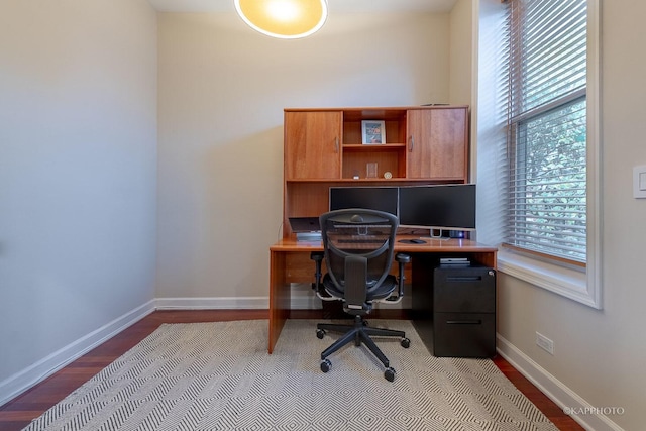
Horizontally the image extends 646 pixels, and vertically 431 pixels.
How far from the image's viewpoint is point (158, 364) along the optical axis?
1.68 m

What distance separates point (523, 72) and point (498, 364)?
6.88ft

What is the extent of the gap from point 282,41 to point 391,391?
122 inches

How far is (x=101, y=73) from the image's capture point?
194 centimetres

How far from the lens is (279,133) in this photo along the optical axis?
2.55 m

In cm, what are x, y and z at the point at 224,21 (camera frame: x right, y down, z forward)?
(-101, -198, 254)

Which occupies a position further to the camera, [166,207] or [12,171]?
[166,207]

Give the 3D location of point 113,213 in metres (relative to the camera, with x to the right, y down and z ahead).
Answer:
(-1.73, -0.02, 2.05)

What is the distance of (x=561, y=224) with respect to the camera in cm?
147

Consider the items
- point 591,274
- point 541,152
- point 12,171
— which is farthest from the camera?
point 541,152

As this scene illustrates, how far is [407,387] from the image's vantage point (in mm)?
1466

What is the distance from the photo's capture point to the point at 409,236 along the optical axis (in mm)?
2303

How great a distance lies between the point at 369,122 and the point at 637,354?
7.08ft

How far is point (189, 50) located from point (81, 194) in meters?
1.77

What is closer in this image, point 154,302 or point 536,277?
point 536,277

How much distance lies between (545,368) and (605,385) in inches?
13.2

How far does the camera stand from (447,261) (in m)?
1.76

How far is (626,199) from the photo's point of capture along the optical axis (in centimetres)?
105

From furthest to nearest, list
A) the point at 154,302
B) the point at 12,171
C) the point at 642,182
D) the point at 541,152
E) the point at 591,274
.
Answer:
the point at 154,302 > the point at 541,152 > the point at 12,171 > the point at 591,274 > the point at 642,182

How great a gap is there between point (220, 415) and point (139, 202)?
1977 mm

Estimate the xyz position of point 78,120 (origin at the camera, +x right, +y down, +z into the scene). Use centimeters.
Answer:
(-172, -67, 174)

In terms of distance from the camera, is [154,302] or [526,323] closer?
[526,323]

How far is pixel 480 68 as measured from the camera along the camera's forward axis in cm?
202
